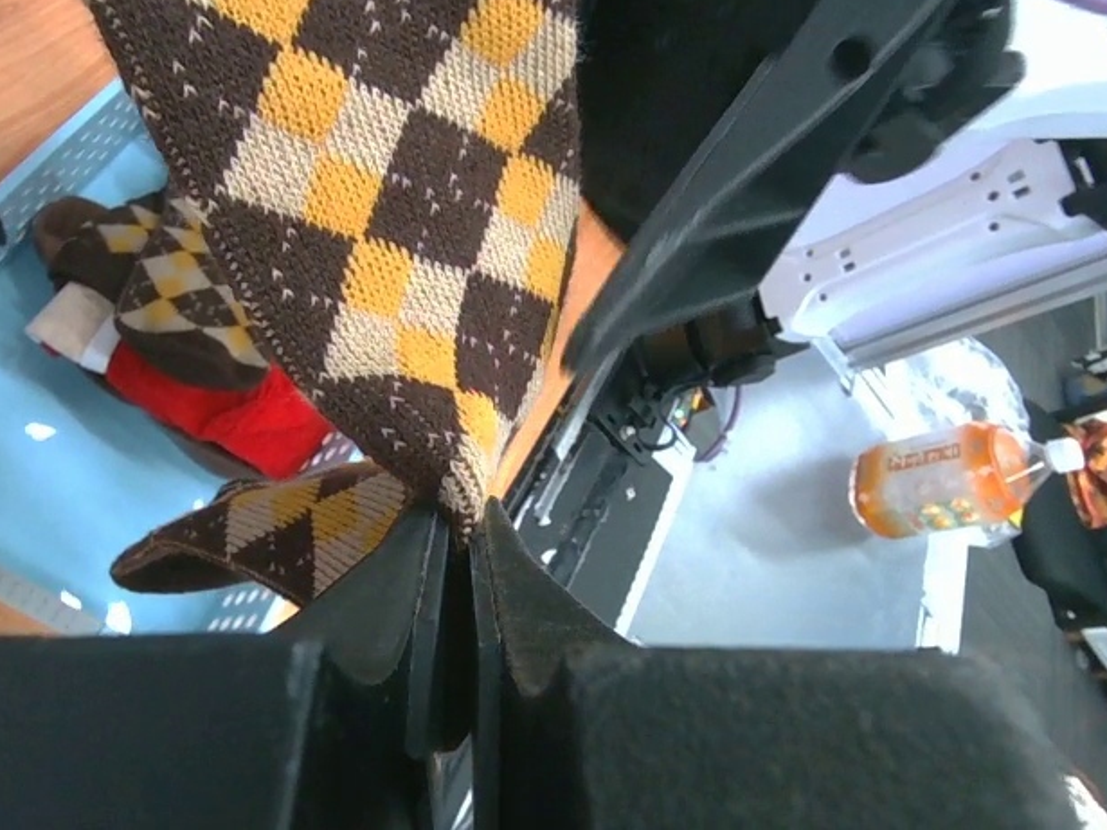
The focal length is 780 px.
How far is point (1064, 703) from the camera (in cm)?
255.7
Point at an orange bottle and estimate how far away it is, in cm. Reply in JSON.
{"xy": [949, 479], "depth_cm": 76.7}
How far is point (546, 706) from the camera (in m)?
0.04
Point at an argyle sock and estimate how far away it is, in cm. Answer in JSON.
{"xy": [355, 92], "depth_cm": 11.9}
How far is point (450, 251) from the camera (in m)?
0.13
